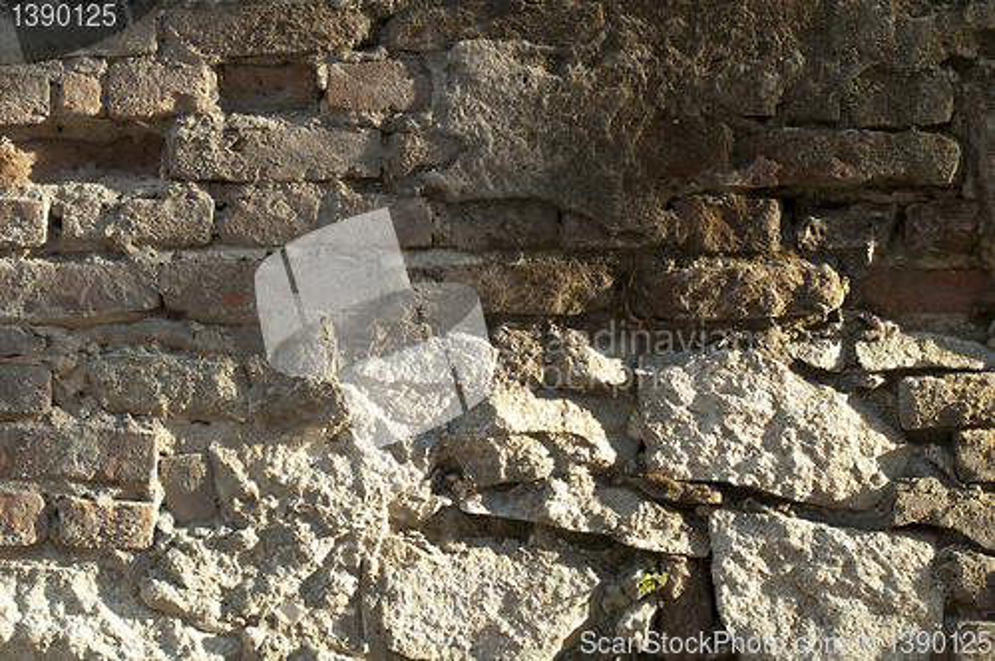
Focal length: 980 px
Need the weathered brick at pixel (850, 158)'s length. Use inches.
9.8 inches
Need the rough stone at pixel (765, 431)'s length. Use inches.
11.9 inches
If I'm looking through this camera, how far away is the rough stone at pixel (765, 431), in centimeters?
109.0 centimeters
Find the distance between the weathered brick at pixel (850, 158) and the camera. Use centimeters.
109.3 centimeters
